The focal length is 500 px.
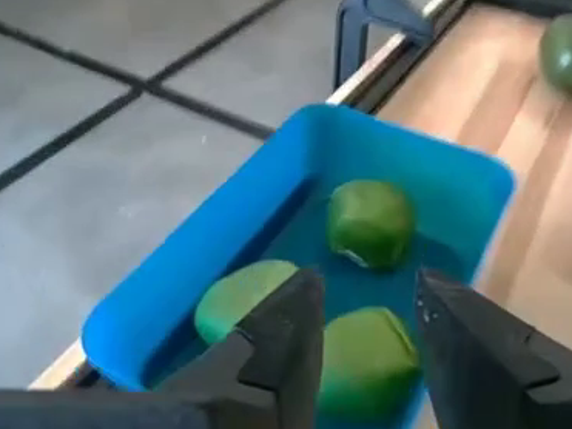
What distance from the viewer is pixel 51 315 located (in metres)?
1.29

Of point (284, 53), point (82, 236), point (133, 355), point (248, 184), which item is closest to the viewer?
point (133, 355)

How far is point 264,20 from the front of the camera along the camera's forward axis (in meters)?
2.41

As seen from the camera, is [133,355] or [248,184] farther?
[248,184]

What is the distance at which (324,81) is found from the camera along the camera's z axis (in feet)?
6.57

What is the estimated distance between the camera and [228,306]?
0.748ft

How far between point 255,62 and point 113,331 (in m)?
2.05

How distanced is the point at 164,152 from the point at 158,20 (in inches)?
41.33

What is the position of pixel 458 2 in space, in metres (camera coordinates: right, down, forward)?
(0.176, -0.216, 0.489)

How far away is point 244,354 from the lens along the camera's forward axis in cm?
6.6

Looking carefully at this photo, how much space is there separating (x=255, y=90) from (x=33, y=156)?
81.9 cm

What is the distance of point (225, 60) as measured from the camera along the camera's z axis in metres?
2.15

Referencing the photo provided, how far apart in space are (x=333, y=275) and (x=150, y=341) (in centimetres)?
10.4

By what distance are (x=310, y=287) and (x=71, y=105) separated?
2.08 metres

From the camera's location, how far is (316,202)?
1.058ft

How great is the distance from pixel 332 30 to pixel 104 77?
1032 millimetres

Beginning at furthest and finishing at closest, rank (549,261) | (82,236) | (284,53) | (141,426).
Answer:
(284,53)
(82,236)
(549,261)
(141,426)

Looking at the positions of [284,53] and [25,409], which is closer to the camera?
[25,409]

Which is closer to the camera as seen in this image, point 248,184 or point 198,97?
point 248,184

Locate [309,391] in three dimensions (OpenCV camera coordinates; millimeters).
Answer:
(4, 28, 79)

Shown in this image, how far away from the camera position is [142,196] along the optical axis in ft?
5.16

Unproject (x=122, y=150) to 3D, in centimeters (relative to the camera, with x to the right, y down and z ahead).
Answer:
(-54.9, -21.8, 173.9)

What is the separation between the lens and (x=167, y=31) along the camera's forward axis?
92.83 inches
